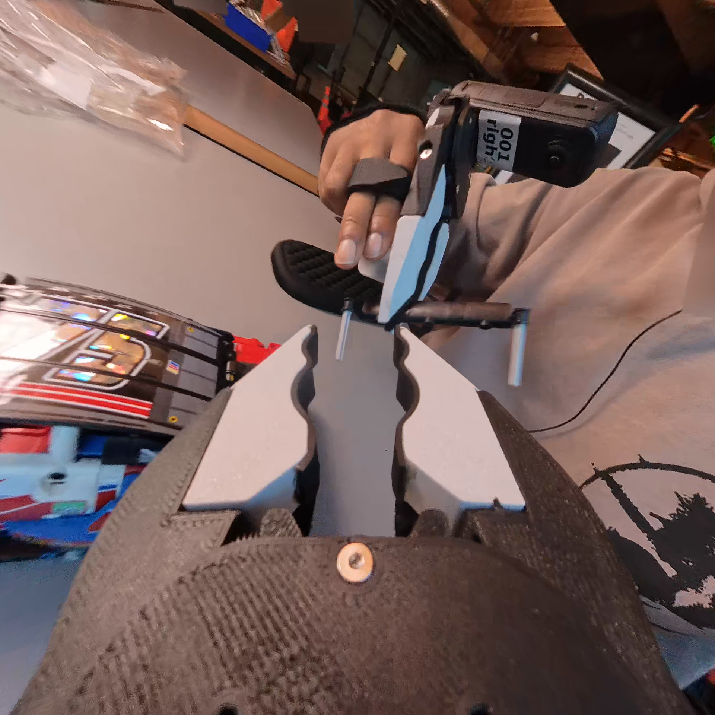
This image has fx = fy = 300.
Operator: Which of the point at (x=242, y=6) and the Lego car seen at (x=77, y=367) is at the greater distance from the camera?
Robot: the point at (x=242, y=6)
Operator: Compare the grey table seen at (x=174, y=216) with the point at (x=625, y=673): which one is closer to the camera?
Robot: the point at (x=625, y=673)
Operator: Is the point at (x=123, y=279) further away from the camera than the point at (x=414, y=352)?
Robot: yep
Operator: Of the two, the point at (x=424, y=575) and the point at (x=491, y=48), which one is farther back?
Robot: the point at (x=491, y=48)
